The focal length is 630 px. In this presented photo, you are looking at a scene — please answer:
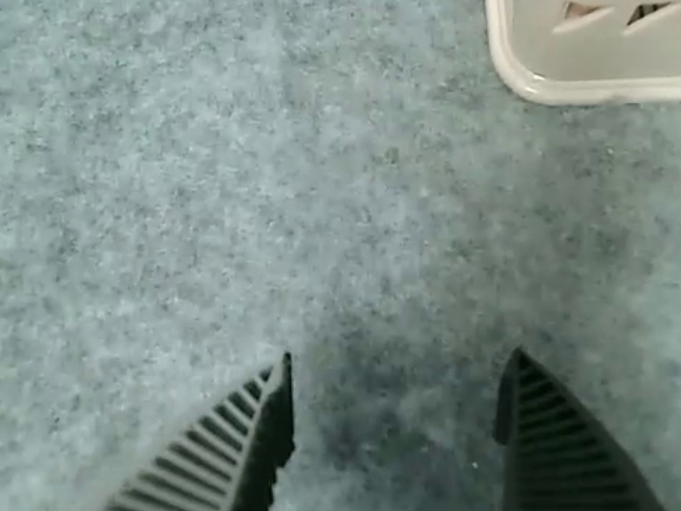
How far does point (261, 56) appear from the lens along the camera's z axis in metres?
0.190

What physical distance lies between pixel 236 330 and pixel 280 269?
2.0cm

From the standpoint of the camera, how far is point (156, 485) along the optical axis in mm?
88

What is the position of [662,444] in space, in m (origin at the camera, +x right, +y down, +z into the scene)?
(0.076, 0.045, 0.147)

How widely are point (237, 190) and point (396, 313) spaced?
5.7 cm

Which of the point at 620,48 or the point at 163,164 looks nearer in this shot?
the point at 620,48

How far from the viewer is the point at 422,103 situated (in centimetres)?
18.1

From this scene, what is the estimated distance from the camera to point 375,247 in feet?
0.550

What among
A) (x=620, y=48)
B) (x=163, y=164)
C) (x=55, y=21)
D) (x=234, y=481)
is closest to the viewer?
(x=234, y=481)

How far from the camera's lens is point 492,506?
0.145m

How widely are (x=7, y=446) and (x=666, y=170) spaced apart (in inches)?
7.31

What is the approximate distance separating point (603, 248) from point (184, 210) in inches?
4.46

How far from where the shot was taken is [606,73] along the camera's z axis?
0.560 feet

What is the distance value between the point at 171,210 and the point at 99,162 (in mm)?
27

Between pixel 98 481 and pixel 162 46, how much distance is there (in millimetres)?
125

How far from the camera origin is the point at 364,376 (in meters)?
0.157

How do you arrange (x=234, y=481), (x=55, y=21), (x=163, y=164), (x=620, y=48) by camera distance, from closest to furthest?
(x=234, y=481) → (x=620, y=48) → (x=163, y=164) → (x=55, y=21)

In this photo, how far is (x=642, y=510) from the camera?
0.080 meters

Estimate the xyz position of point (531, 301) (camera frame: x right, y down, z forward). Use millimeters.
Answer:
(49, 12, 160)

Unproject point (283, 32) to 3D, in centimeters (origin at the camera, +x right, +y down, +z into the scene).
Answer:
(-1.7, -6.8, 19.3)

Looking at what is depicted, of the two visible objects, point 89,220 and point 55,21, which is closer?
point 89,220

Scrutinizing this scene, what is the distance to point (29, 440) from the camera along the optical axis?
0.160 meters
